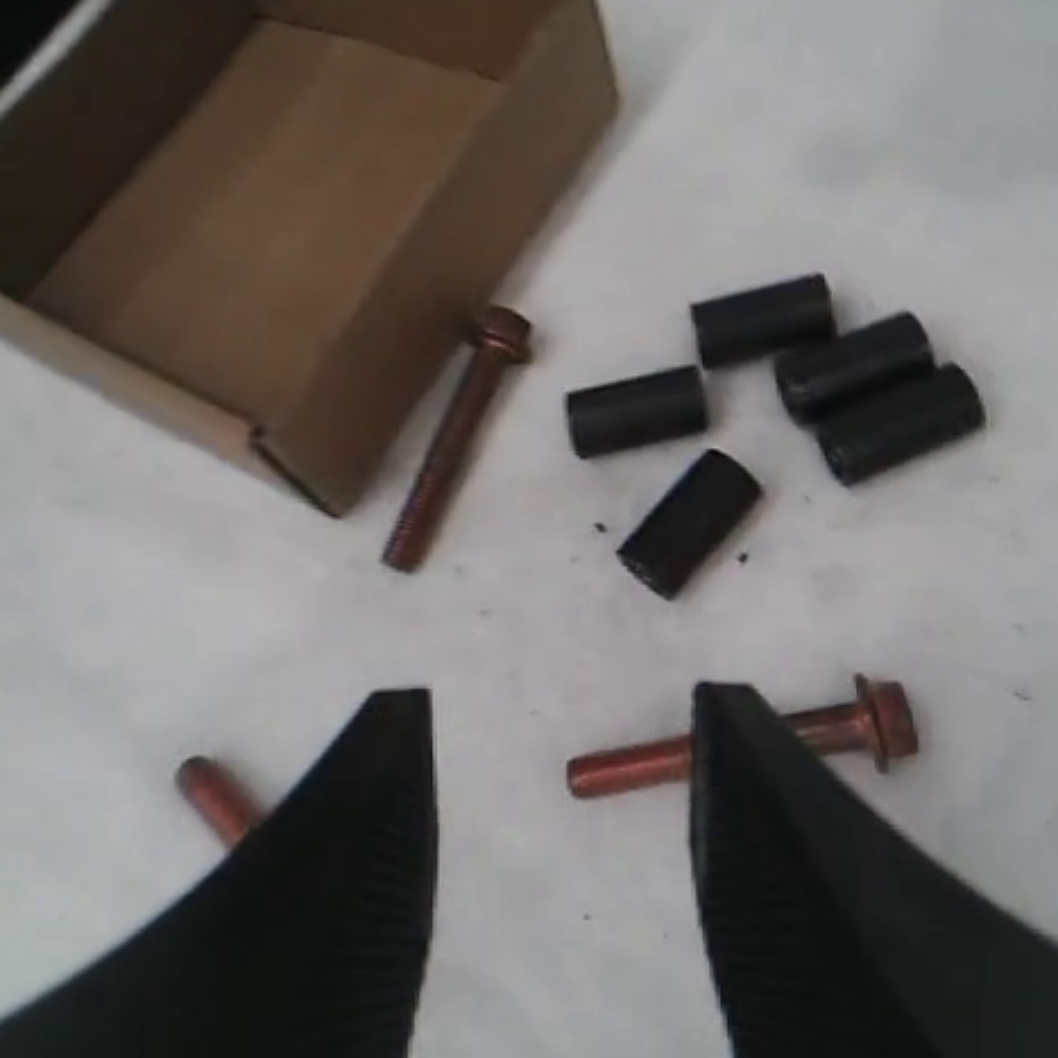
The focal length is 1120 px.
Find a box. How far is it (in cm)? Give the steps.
Pixel: (272, 198)
Edge pixels: (90, 26), (498, 288)
Span in the image = √((498 - 90)² + (288 - 26)²) = 485 px
Physical span ≈ 15.2 cm
Distance = focal length · physical span / span in the image = 1120 · 15.2 / 485 = 35.1 cm
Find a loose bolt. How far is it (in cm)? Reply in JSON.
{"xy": [644, 766], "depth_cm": 25.2}
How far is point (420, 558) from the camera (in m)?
0.296
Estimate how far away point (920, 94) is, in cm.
33.1
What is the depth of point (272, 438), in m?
0.264
